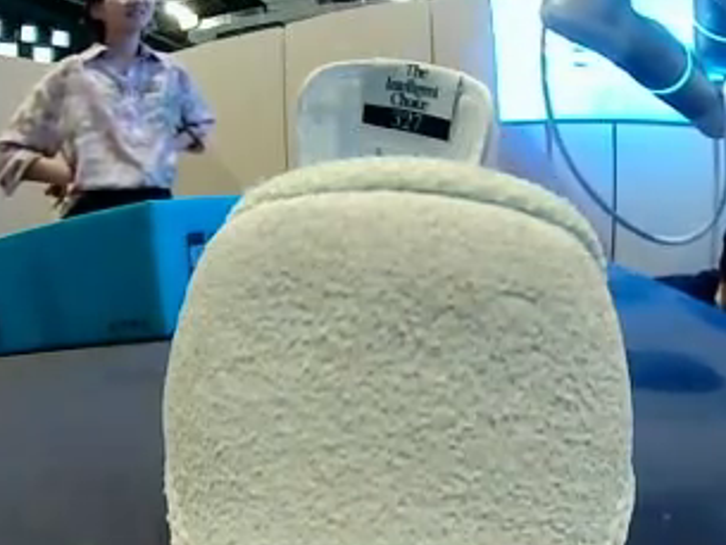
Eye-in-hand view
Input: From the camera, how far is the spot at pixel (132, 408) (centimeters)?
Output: 31.4 centimeters
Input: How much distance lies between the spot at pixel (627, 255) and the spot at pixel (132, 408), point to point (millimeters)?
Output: 2244 millimeters
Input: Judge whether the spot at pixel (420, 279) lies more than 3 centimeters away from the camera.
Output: yes
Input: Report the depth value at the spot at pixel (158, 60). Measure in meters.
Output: 1.359 meters
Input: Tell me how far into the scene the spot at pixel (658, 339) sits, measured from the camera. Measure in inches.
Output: 16.1 inches
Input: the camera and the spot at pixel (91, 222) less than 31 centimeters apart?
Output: no
